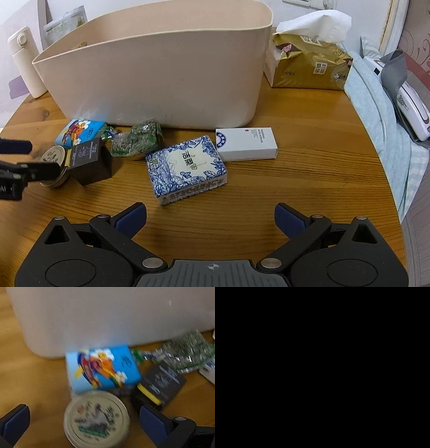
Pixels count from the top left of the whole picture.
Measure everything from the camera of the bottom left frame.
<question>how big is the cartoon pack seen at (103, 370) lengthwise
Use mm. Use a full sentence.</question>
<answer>At full length, the cartoon pack seen at (103, 370) measures close to 66 mm.</answer>
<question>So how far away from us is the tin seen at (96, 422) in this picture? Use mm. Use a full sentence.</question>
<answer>From the viewpoint of this photo, the tin seen at (96, 422) is 162 mm away.</answer>
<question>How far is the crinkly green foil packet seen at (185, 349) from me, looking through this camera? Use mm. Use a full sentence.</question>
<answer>From the look of it, the crinkly green foil packet seen at (185, 349) is 201 mm from the camera.</answer>
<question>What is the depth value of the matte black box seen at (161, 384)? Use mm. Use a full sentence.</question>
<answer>Along the camera's viewing axis, the matte black box seen at (161, 384) is 172 mm out.</answer>
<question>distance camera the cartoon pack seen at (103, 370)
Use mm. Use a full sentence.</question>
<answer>Along the camera's viewing axis, the cartoon pack seen at (103, 370) is 192 mm out.</answer>
